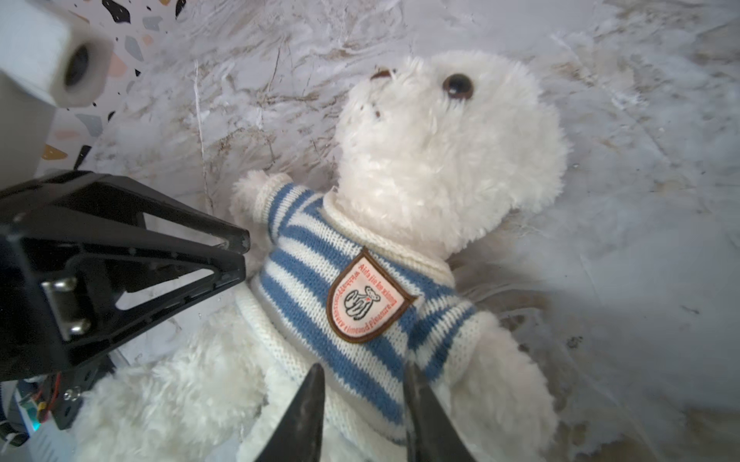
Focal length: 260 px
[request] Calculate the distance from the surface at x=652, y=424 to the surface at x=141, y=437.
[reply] About 25.9 cm.
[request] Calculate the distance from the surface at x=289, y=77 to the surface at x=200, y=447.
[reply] About 34.3 cm.
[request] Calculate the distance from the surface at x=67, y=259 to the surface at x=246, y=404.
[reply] About 10.1 cm.
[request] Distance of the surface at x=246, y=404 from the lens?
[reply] About 14.0 cm.
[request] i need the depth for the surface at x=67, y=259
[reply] About 10.1 cm.
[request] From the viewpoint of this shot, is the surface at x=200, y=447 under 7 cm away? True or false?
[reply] False.
